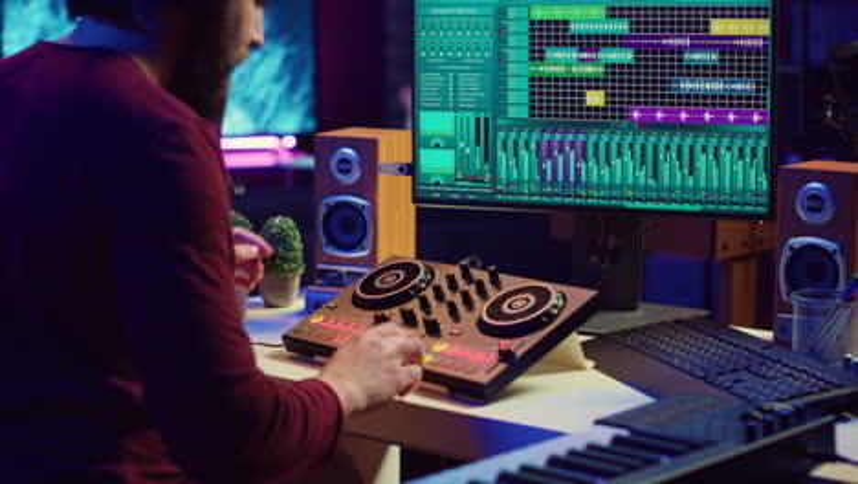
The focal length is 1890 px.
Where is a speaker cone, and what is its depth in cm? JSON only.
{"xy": [811, 266], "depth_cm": 246.5}
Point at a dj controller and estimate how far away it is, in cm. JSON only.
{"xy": [451, 319], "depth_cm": 234.9}
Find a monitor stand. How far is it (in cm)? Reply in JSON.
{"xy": [620, 274], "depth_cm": 261.9}
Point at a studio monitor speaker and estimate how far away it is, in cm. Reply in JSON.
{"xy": [362, 197], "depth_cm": 277.2}
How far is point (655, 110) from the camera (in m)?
2.52
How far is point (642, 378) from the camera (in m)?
2.27
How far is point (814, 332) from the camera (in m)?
2.35
